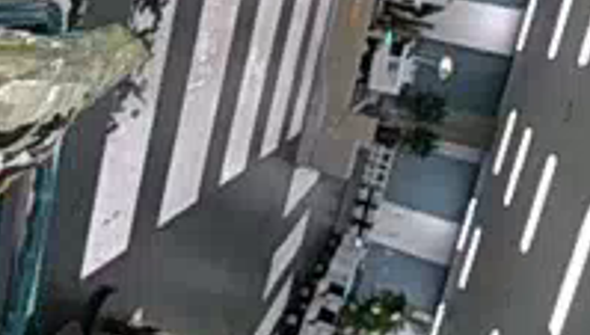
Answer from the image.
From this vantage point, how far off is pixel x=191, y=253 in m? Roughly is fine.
roughly 4.0 meters
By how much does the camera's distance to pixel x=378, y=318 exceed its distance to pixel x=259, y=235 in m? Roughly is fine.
roughly 4.8 meters
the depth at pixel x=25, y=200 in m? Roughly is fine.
roughly 0.3 meters
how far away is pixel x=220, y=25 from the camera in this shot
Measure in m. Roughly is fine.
roughly 3.2 meters
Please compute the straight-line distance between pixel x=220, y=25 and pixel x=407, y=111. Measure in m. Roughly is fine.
roughly 10.5 meters
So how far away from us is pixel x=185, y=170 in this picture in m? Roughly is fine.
roughly 3.4 meters
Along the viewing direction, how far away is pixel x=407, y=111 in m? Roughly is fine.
roughly 13.4 meters
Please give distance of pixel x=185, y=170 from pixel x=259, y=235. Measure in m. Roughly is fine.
roughly 2.6 meters
